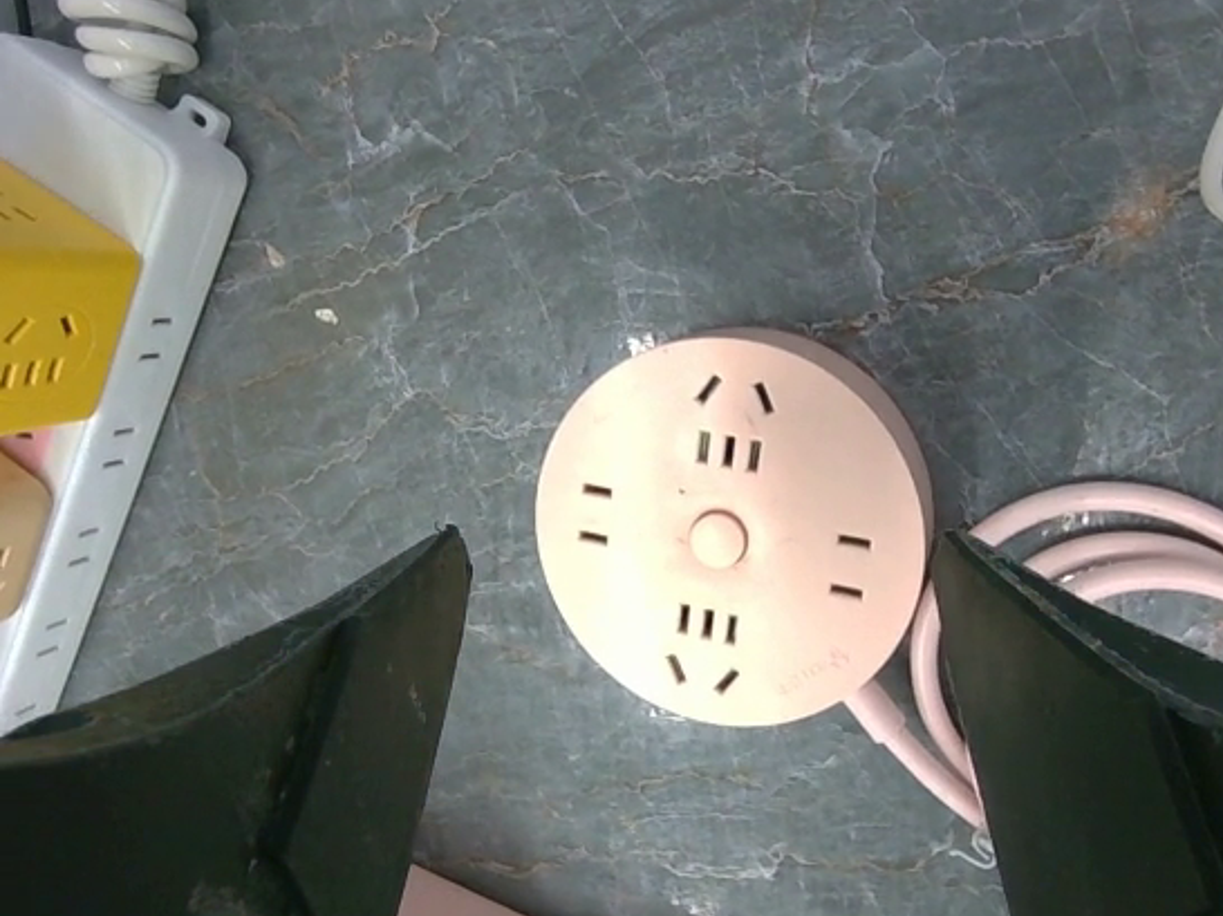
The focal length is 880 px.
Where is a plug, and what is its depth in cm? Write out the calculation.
Pixel: (68, 274)
Endpoints: (69, 204), (69, 419)
Apparent size = 419 - 204 = 215 px
Real size ~ 6.2 cm
Depth = focal length * real size / apparent size = 880 * 6.2 / 215 = 25.4 cm
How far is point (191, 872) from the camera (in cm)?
7.1
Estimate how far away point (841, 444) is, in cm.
20.4
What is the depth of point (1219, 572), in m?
0.20
